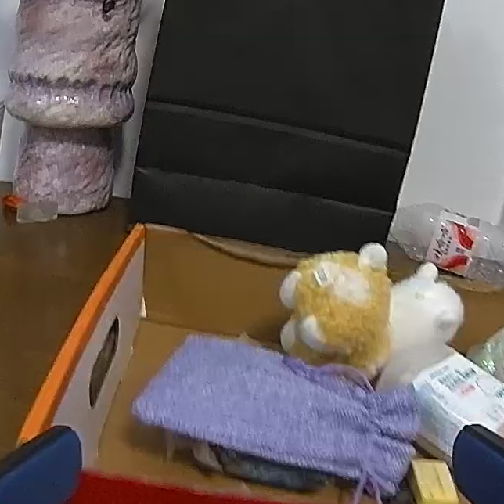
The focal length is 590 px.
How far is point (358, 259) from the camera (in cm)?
31.9
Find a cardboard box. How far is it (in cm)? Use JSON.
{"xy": [81, 346], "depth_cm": 24.8}
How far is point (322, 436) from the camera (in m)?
0.265
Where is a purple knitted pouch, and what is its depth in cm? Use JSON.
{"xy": [273, 408], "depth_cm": 26.6}
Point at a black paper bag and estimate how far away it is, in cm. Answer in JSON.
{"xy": [293, 76], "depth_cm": 51.2}
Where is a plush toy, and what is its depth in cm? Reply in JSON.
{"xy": [367, 307], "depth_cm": 31.2}
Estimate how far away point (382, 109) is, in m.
0.522
